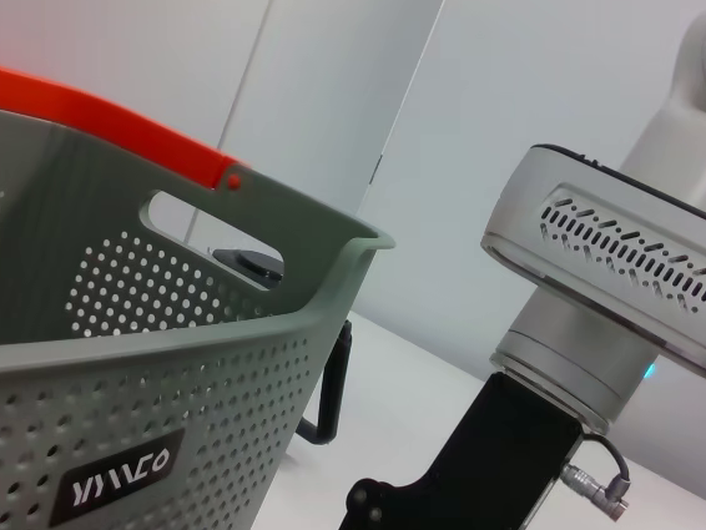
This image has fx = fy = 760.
Operator: quick q: pixel (255, 149) under 30 centimetres from the cam? (yes/no)
Robot: No
Operator: At what distance from the camera does pixel (213, 349) appear?
Robot: Roughly 27.1 centimetres
Operator: How far off is pixel (489, 346) from whoever took this picture?
Robot: Roughly 100.9 centimetres
Operator: Along the viewing direction, how far away is pixel (324, 161)?
Robot: Roughly 89.5 centimetres
Operator: How far does pixel (699, 463) lie from the point of view of this shot?
Robot: Roughly 91.6 centimetres
